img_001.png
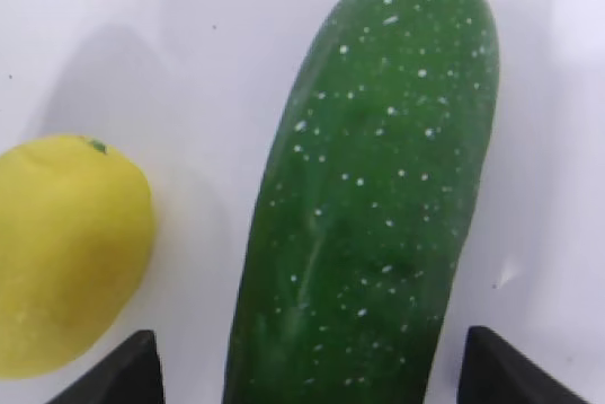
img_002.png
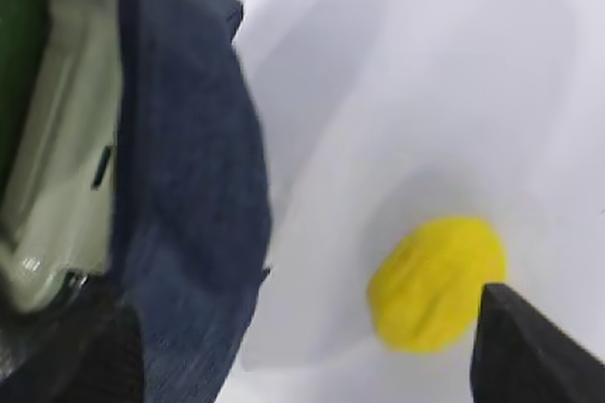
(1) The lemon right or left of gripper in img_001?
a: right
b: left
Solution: b
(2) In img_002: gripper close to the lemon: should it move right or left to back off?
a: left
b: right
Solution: a
